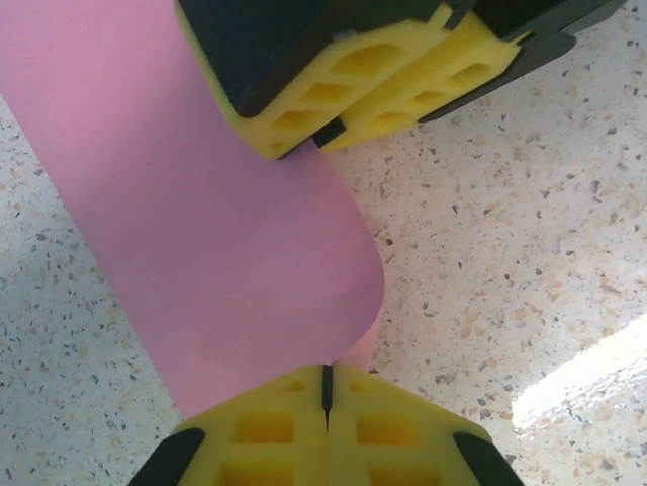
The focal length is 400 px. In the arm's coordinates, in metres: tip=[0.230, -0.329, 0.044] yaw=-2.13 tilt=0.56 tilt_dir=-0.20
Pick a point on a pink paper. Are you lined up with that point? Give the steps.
Pink paper: pixel (239, 258)
Going straight down, the gripper lands at: (351, 356)
Offset right in the image ~ -0.038 m
Offset up in the image ~ 0.031 m
Image right, in the arm's axes = (cos(yaw), sin(yaw)) = (cos(-2.13), sin(-2.13)) = (-0.531, -0.848)
Image up, in the arm's axes = (-sin(yaw), cos(yaw)) = (0.848, -0.531)
Move = offset right * image right + offset up * image up = -0.038 * (-0.531, -0.848) + 0.031 * (0.848, -0.531) = (0.046, 0.016) m
Target = tip + move = (0.230, -0.329) + (0.046, 0.016) = (0.276, -0.313) m
Distance to move = sqrt(0.046**2 + 0.016**2) = 0.049 m
Lined up (within 0.02 m)? 0.049 >= 0.02, so no
